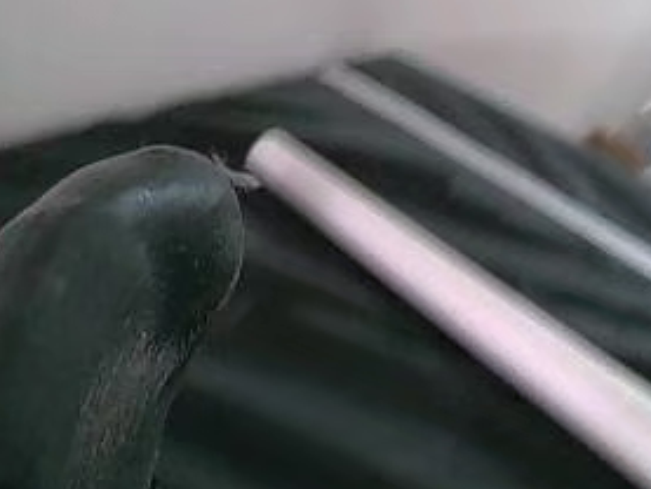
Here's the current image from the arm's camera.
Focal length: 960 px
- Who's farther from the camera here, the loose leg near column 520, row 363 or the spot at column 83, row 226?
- the loose leg near column 520, row 363
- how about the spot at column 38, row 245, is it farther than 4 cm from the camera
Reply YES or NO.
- YES
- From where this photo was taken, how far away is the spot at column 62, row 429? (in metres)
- 0.065 m
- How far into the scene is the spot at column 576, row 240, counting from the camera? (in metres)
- 0.793 m
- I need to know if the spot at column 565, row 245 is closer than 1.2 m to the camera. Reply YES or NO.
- YES
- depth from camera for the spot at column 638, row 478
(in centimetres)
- 52.5 cm
